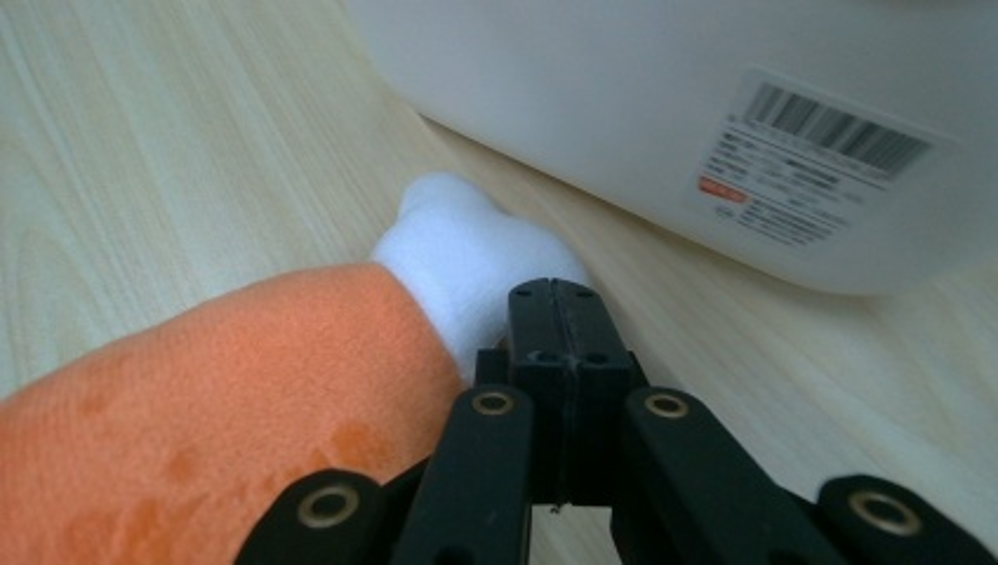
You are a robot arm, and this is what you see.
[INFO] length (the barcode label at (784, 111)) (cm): 2.4
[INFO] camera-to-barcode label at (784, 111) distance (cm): 8.0
